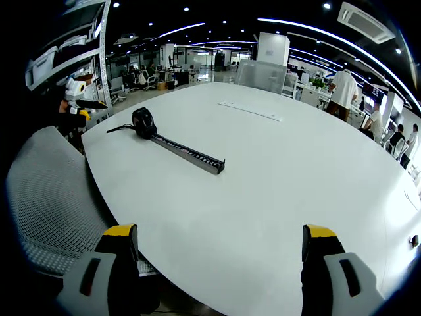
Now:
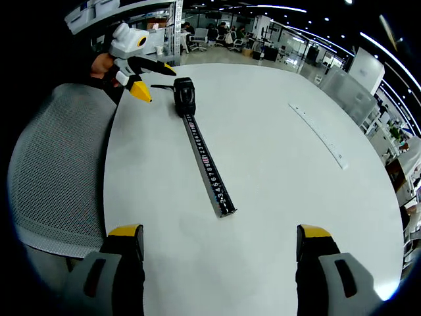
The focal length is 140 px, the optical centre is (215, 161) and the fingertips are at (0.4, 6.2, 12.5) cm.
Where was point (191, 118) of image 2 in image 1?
[156, 135]
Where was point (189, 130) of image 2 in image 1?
[161, 142]
